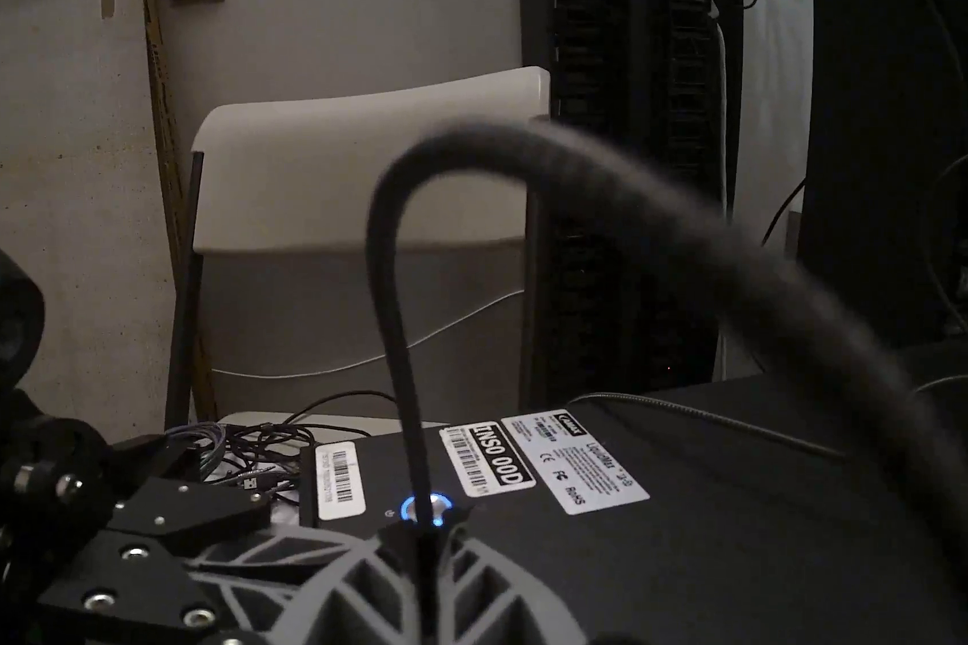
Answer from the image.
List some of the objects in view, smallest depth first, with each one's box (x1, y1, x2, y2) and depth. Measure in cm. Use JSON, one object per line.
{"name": "black cable bundle", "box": [168, 390, 395, 506], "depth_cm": 63.5}
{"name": "white folding chair", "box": [167, 67, 549, 425], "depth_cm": 97.7}

